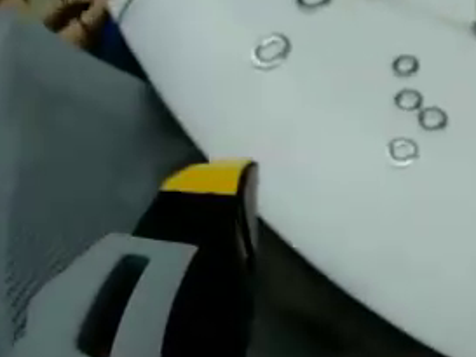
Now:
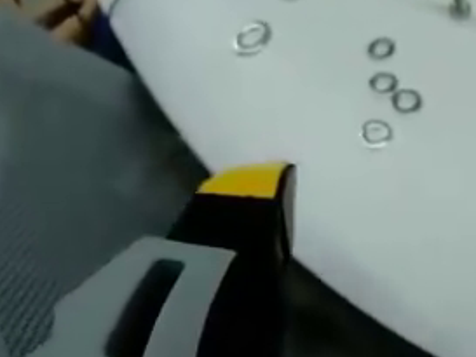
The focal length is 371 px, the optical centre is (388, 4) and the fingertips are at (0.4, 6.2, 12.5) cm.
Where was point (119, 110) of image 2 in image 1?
[132, 120]
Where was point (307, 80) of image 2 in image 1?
[330, 96]
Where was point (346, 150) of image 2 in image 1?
[372, 168]
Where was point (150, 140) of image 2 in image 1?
[164, 151]
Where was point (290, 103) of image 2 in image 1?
[312, 119]
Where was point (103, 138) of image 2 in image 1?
[116, 147]
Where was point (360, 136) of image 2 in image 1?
[387, 153]
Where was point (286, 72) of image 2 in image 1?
[307, 87]
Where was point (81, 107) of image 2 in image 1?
[93, 115]
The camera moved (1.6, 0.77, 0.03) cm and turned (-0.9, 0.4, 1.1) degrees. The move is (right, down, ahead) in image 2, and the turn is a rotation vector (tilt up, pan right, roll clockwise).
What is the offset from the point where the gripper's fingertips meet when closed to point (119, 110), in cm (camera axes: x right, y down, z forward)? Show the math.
Same point in image 1: (132, 120)
Lens distortion: too large to triangulate
Depth ≈ 24.9 cm
Right of the camera ≈ -23.3 cm
Down from the camera ≈ 9.2 cm
Offset = (right, down, depth) − fingertips = (-23.3, 9.2, 24.9) − (0.4, 6.2, 12.5) = (-23.7, 3.0, 12.4) cm
Is that point where the fingertips would close? no
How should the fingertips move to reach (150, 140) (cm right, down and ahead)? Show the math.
Same point in image 1: (164, 151)
Lens distortion: too large to triangulate
Depth ≈ 24.2 cm
Right of the camera ≈ -19.4 cm
Down from the camera ≈ 11.1 cm
Offset = (right, down, depth) − fingertips = (-19.4, 11.1, 24.2) − (0.4, 6.2, 12.5) = (-19.8, 4.9, 11.7) cm
Is that point where the fingertips would close? no
